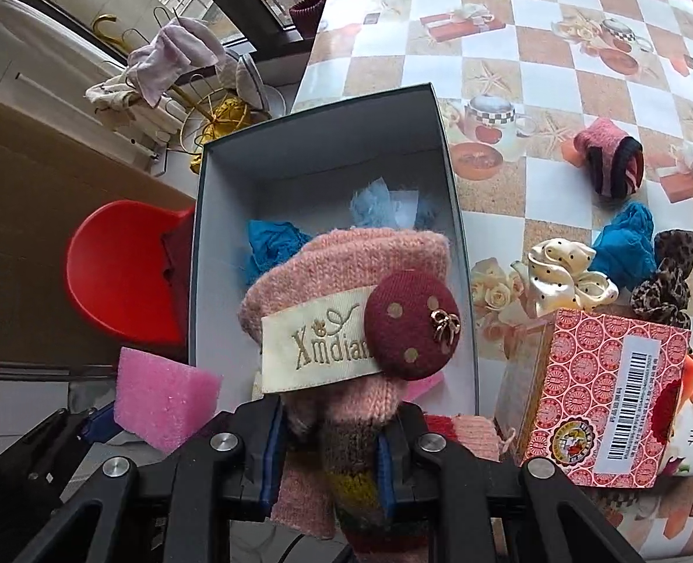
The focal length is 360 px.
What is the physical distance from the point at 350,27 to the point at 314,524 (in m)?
0.50

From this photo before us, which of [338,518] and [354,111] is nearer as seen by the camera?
[338,518]

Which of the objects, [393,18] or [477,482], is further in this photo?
[393,18]

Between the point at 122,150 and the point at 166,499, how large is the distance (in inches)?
55.99

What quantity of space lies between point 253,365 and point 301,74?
105.0 cm

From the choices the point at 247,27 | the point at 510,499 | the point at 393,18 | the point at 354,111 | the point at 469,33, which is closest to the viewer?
the point at 510,499

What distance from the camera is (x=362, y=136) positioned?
29.5cm

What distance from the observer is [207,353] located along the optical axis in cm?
26.8

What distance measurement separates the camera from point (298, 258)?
0.323 ft

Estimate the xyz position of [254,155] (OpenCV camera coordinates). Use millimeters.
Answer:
(-85, -117, 311)

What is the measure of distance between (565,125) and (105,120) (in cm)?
92.8

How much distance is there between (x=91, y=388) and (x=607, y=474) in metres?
1.24

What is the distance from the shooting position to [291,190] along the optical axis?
35.9 centimetres

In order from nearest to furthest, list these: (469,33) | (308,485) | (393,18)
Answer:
(308,485)
(469,33)
(393,18)

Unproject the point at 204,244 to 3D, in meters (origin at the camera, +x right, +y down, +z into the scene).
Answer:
(-0.117, -0.031, 0.280)

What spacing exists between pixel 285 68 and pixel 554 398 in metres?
1.20

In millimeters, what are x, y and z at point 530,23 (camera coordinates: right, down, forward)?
(224, -305, 303)

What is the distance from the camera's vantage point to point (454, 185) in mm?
213

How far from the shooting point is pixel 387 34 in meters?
0.36

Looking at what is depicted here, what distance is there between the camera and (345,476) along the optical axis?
0.09 metres

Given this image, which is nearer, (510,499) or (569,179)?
(510,499)

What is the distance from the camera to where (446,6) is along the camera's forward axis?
0.34 m

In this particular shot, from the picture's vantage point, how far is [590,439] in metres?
0.12
